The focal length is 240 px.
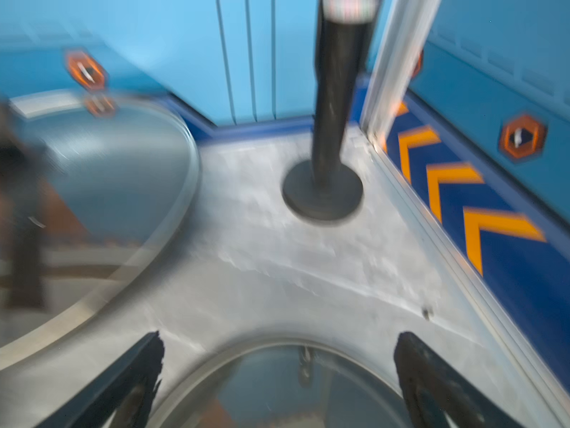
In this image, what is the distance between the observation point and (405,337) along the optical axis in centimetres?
9.2

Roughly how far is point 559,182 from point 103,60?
53.8cm

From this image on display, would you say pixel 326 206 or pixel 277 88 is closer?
pixel 326 206

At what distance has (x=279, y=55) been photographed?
0.363m

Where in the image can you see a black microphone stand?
[325,186]

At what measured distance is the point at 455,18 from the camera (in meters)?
0.303

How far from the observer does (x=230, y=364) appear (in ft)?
0.694

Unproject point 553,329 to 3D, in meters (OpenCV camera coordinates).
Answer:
(0.281, 0.113, 0.260)

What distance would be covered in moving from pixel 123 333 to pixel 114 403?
0.201 meters

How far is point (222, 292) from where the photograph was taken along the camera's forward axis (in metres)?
0.259

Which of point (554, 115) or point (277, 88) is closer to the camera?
point (554, 115)

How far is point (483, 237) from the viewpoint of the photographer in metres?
0.316

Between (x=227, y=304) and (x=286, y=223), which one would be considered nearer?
(x=227, y=304)

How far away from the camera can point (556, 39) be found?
0.719ft

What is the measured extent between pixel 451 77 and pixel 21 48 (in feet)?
1.800

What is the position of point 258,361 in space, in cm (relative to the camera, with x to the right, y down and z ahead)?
(-2.4, 12.2, 21.3)

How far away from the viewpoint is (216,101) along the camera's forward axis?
38.9cm

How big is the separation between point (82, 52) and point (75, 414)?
0.400 metres
